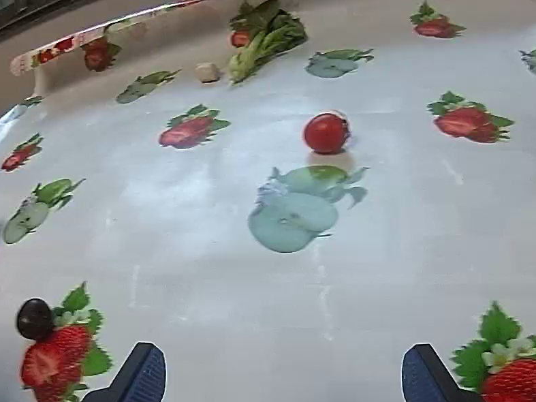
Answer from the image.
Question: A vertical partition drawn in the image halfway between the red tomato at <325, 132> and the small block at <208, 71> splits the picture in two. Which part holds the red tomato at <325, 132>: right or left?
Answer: right

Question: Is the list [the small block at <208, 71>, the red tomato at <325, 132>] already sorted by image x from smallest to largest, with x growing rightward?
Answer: yes

